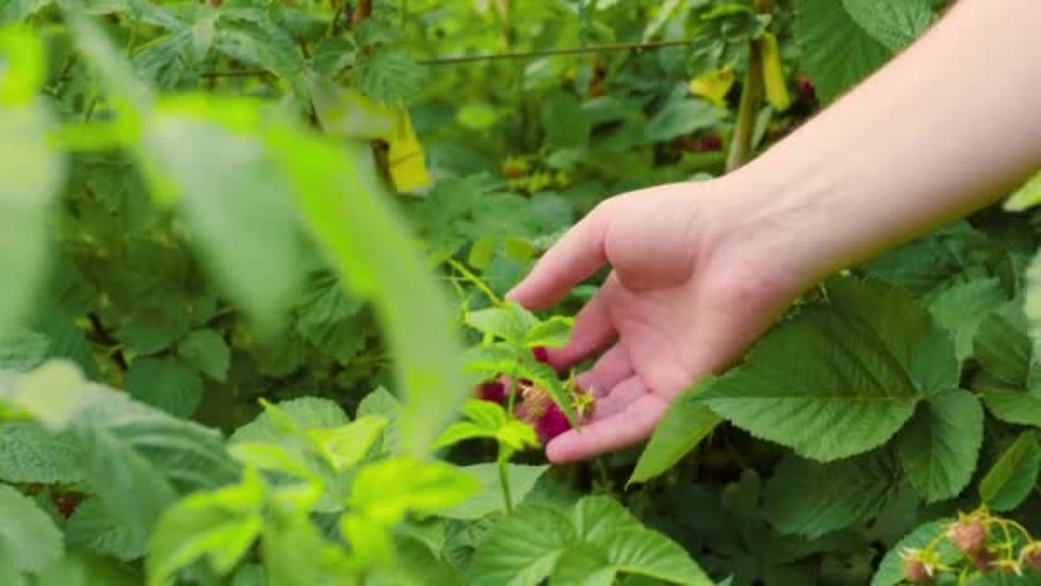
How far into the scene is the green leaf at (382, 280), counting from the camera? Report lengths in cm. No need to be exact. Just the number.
63
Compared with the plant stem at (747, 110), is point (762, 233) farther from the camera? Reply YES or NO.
NO
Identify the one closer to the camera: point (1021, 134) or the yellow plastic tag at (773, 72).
point (1021, 134)
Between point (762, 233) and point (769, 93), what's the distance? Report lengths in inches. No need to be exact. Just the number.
13
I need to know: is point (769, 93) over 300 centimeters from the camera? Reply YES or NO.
NO
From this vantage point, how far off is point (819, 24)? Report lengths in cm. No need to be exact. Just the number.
121
